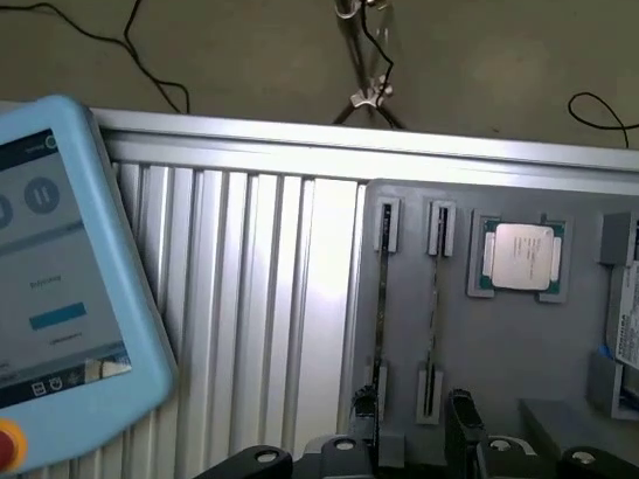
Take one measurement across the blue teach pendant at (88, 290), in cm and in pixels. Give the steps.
True span ≈ 22.1 cm
Edges: (88, 110), (88, 451)
Span in pixels = 451 − 110 = 341 px
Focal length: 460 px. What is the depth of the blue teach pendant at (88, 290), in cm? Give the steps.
Distance from the camera = focal length × true span / span in pixels = 460 × 22.1 / 341 = 29.8 cm
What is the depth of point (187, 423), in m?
0.332
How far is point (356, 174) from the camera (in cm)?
31.8
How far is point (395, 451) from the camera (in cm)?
29.8
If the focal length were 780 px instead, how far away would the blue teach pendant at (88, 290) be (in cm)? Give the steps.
Distance from the camera = focal length × true span / span in pixels = 780 × 22.1 / 341 = 50.6 cm
